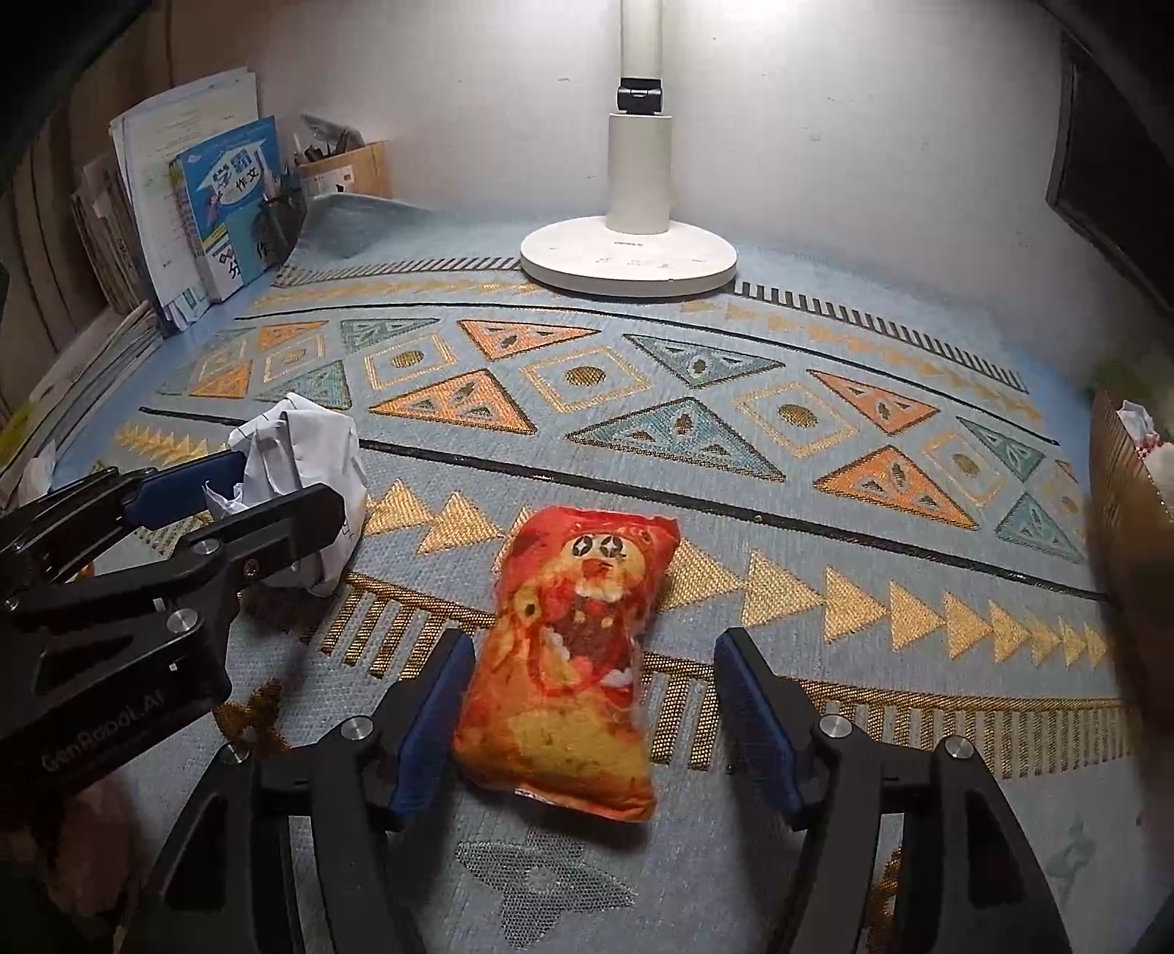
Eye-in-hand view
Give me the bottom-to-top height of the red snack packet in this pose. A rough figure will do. Approximately 26 millimeters.
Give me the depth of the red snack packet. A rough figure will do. Approximately 90 millimeters.
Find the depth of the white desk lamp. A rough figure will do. Approximately 268 millimeters.
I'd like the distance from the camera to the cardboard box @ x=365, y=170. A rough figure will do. Approximately 294 millimeters.
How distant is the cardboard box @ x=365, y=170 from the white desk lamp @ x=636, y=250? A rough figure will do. Approximately 290 millimeters.
